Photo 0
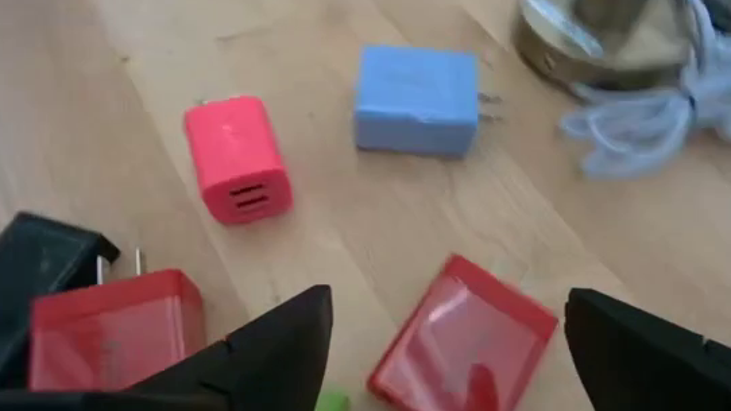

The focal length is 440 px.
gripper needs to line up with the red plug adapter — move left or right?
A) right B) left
B)
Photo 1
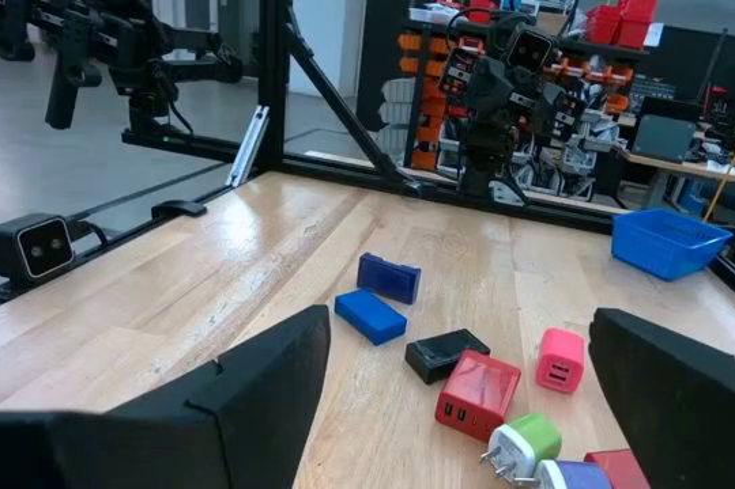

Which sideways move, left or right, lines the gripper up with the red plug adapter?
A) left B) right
B)
